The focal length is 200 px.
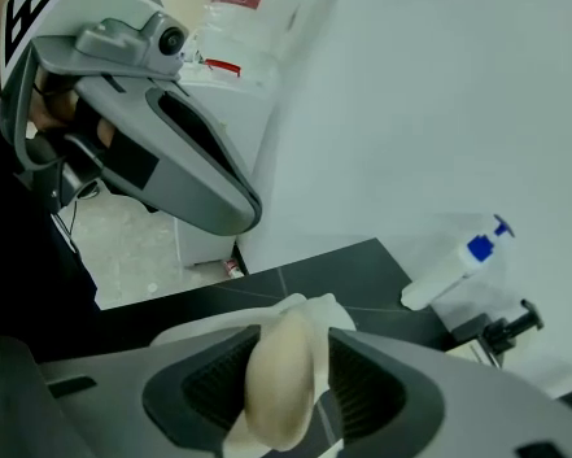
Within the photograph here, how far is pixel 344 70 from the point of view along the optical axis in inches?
14.00

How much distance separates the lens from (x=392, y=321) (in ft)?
0.740

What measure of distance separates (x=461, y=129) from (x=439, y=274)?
214mm

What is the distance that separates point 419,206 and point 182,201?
0.336 meters

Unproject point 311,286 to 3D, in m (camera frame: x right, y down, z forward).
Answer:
(0.031, 0.067, 0.225)

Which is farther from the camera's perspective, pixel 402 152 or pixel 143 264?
pixel 143 264

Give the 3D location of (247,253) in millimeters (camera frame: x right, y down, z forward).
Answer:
(-180, 113, 892)

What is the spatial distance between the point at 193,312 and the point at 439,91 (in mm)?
438

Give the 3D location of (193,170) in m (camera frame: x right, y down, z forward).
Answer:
(-0.036, -0.023, 0.071)

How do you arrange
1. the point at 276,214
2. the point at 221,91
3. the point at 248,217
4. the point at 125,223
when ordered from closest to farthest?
the point at 248,217 → the point at 221,91 → the point at 276,214 → the point at 125,223

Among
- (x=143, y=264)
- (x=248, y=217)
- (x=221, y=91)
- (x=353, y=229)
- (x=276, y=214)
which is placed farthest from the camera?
(x=143, y=264)

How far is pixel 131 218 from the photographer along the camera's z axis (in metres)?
1.089

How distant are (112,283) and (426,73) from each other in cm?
135.8

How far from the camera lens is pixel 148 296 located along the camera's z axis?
829 millimetres

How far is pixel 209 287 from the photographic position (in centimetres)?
18.3

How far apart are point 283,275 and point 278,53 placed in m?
0.644

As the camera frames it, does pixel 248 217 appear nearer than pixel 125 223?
Yes

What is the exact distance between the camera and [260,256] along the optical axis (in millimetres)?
784

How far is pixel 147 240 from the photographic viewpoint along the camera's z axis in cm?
102.6

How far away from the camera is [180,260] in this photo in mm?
941

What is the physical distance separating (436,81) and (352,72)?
0.183 meters

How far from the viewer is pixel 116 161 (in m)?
0.056

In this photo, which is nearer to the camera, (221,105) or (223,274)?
(221,105)
